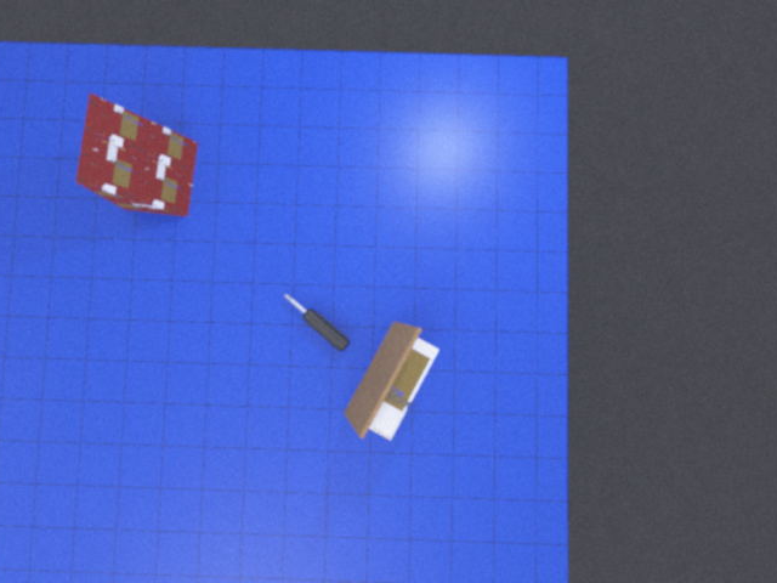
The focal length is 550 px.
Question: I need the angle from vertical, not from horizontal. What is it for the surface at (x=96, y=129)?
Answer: Approx. 32°.

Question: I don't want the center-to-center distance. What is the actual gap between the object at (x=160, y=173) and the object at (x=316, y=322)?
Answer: Approx. 16.8 cm.

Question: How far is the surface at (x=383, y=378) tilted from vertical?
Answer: Approx. 11°.

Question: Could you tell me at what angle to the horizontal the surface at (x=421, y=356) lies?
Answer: Approx. 0°.

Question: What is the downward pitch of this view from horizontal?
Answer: Approx. 84°.

